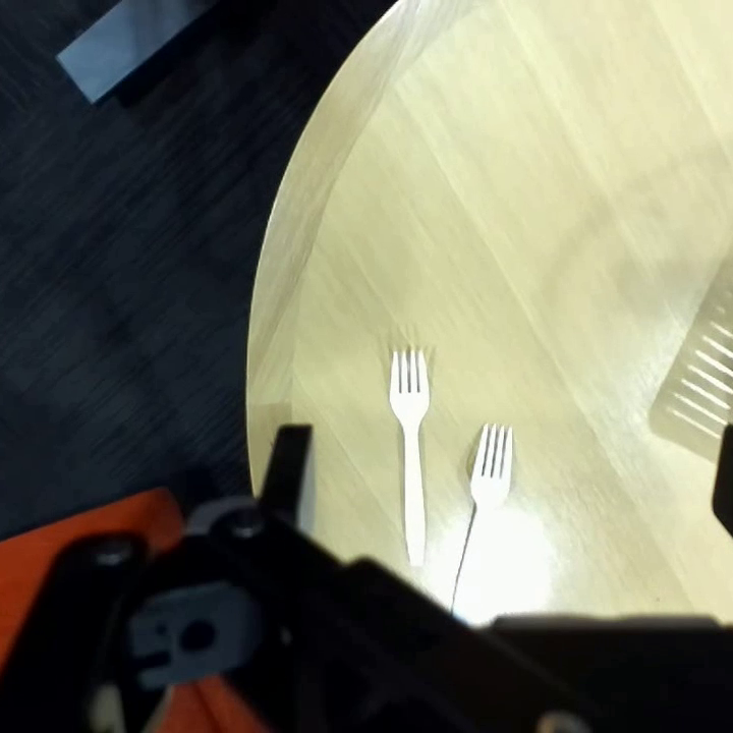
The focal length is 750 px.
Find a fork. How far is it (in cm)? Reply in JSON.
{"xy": [409, 380], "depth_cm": 49.4}
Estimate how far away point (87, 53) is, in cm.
88.3
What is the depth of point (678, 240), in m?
0.478
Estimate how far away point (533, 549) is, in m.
0.530
